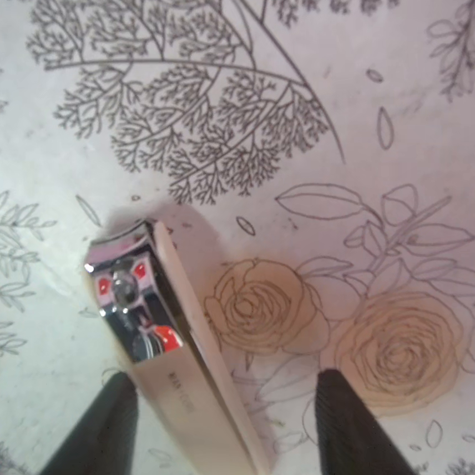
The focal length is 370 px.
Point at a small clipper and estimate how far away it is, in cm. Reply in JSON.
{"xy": [146, 298], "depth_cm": 8.2}
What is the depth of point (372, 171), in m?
0.087
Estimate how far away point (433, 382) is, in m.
0.106
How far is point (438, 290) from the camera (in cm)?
9.7
